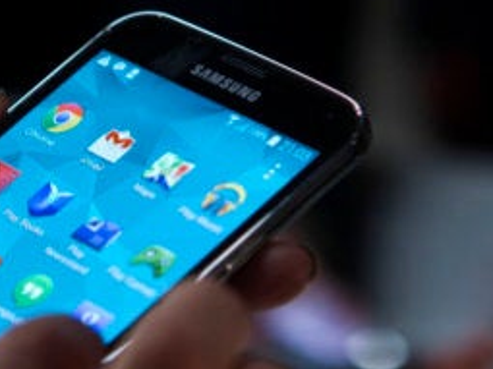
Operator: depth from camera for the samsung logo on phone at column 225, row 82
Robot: I'd say 48.8 cm.
